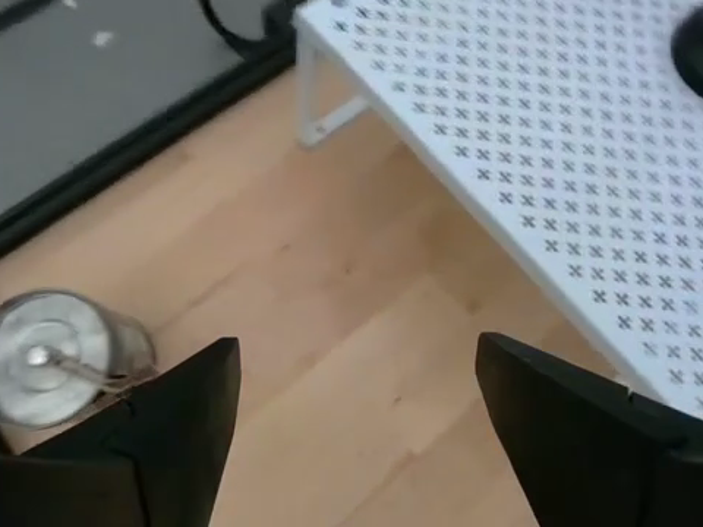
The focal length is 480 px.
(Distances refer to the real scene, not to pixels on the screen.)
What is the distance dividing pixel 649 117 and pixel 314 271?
8.93 inches

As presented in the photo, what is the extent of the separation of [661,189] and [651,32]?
0.326 feet

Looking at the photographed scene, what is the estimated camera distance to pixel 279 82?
15.83 inches

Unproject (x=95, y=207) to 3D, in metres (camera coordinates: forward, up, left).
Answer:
(0.351, 0.044, 0.199)

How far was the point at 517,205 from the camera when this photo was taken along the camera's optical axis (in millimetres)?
243

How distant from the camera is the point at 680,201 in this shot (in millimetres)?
257

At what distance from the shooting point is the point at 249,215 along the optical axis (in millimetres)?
366

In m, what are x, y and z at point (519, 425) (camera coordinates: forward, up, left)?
(0.091, -0.030, -0.031)

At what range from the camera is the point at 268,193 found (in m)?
0.37

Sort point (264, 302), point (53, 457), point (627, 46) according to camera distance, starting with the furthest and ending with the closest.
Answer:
point (264, 302) > point (627, 46) > point (53, 457)

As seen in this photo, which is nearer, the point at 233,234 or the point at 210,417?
the point at 210,417

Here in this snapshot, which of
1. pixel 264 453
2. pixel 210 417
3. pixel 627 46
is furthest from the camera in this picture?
pixel 264 453

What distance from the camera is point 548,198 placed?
0.25 meters

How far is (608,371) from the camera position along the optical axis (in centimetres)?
36.8

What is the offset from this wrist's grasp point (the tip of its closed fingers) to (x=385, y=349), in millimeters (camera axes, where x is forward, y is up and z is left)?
(242, -43, -24)

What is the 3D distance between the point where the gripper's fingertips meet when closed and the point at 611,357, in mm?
178

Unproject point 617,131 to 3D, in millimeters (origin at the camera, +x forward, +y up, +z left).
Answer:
(264, 71, -141)

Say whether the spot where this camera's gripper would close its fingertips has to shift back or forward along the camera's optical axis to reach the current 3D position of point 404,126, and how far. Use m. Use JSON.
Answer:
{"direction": "forward", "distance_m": 0.141}

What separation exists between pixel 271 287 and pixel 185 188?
106 mm

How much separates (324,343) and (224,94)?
21.3 centimetres

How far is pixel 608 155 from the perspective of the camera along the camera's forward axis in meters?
0.26

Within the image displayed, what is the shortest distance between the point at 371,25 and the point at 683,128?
178 mm

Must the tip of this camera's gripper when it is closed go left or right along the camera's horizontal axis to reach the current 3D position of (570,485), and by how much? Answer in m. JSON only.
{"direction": "right", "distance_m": 0.034}

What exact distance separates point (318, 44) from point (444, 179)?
0.10 metres

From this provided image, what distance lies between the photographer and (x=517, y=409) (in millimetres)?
91

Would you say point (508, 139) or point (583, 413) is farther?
point (508, 139)

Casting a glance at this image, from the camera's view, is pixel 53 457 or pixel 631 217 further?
pixel 631 217
